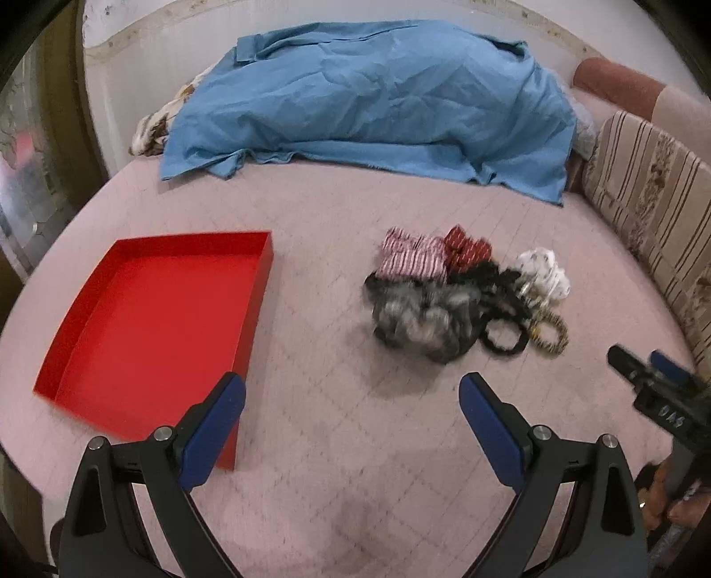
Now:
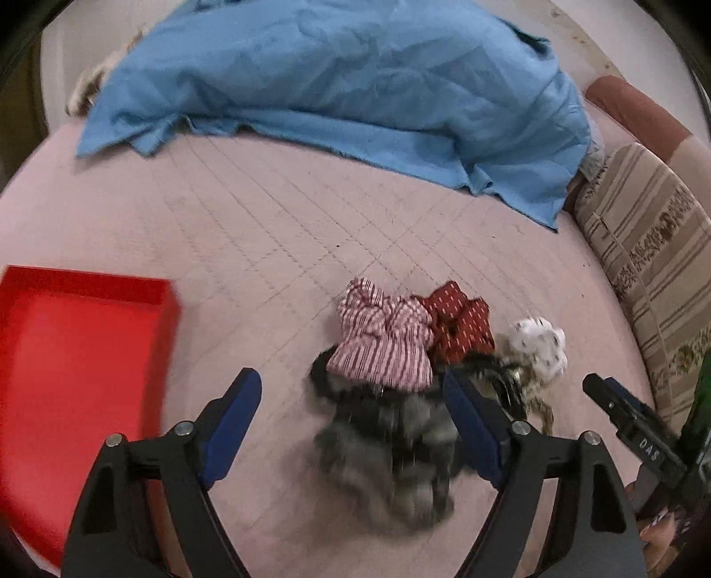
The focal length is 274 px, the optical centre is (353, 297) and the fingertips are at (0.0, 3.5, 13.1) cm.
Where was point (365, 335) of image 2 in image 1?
[397, 252]
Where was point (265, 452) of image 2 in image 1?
[334, 330]
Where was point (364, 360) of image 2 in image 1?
[398, 263]
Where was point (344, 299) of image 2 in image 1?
[384, 242]
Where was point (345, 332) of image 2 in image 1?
[386, 256]
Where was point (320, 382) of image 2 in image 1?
[371, 285]
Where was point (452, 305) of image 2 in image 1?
[460, 239]
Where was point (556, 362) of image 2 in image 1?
[551, 274]
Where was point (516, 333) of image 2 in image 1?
[516, 260]
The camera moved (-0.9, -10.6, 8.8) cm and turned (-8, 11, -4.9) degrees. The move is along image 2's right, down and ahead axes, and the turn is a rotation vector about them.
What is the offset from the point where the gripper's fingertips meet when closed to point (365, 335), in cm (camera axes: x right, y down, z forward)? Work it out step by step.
Match in image 1: (397, 252)
Lens distortion: small
Without the rotation = (397, 252) rotated by (8, -11, 4.9) degrees = (350, 214)
Disparity in y = 214 - 335 = -121 px
Pixels from centre = 214 - 297 = -83 px
Depth = (focal length × move down - pixels from centre × move ahead) / disparity = (274 × (-10.6) - (-83) × 8.8) / (-121) = (-2904.4 - (-730.4)) / (-121) = -2174 / (-121) = 18.0 cm
Right of the camera = (x - centre x) × depth / focal length = (365 - 353) × 18.0 / 274 = 0.8 cm
Down from the camera = (y - centre y) × depth / focal length = (335 - 297) × 18.0 / 274 = 2.5 cm
From the fingertips = (right, down, depth) - fingertips = (0.8, 2.5, 18.0) - (0.0, 3.5, 13.1) = (0.8, -1.0, 4.9) cm
Between the fingers? no
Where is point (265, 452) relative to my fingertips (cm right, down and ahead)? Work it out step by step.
Match in image 1: (334, 330)
Lens distortion: too large to triangulate
Depth by eye ≈ 14.7 cm
Right of the camera ≈ -5.6 cm
Down from the camera ≈ 9.8 cm
From the fingertips = (right, down, depth) - fingertips = (-5.6, 9.8, 14.7) - (0.0, 3.5, 13.1) = (-5.6, 6.3, 1.6) cm
Between the fingers? no
